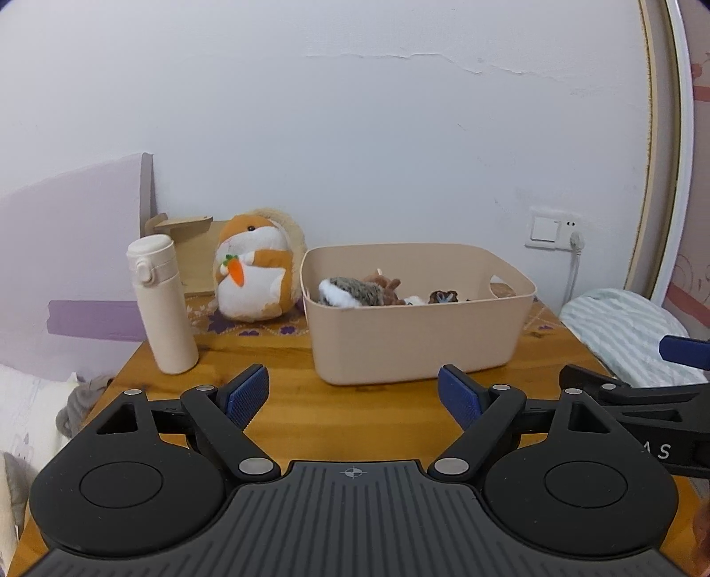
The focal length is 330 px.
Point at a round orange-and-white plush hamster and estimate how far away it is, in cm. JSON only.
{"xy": [260, 253], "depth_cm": 47.8}
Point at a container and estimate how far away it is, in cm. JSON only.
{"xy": [366, 345], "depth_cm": 35.6}
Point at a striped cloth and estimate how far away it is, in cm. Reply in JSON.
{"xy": [622, 327], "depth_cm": 47.0}
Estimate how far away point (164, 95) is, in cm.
49.9
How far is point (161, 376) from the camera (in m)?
0.39
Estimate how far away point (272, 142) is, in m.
0.56
